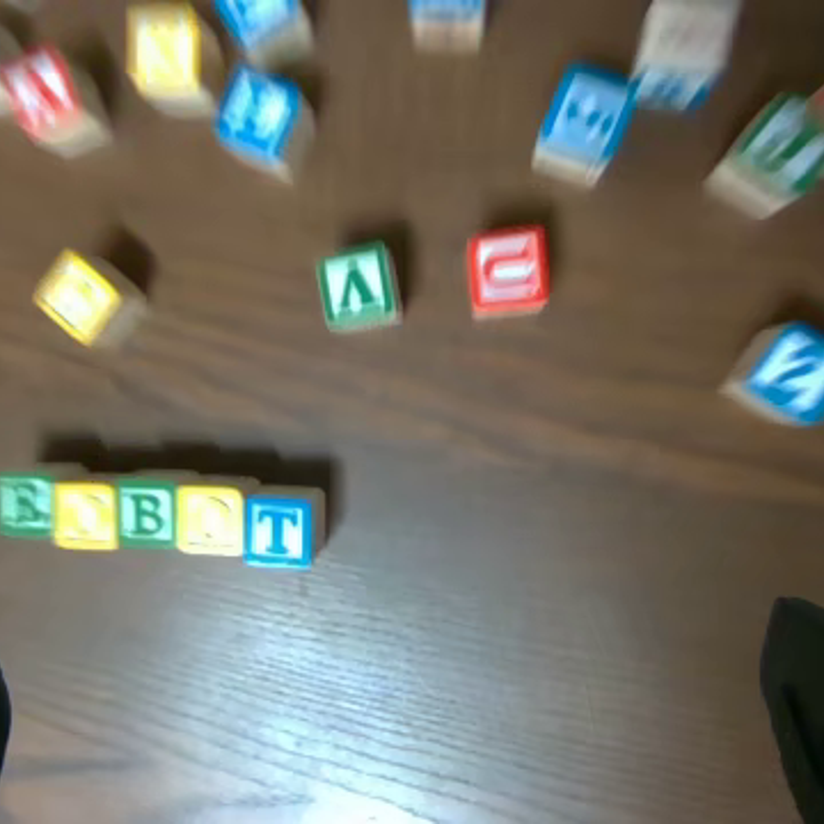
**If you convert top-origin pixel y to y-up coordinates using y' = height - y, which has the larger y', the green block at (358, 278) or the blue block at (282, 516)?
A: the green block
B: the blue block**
A

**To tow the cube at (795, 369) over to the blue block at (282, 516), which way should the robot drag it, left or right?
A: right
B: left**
B

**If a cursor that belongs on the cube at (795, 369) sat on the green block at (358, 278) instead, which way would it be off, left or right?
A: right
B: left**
B

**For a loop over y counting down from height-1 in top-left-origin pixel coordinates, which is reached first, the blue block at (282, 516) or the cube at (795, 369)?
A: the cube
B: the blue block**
B

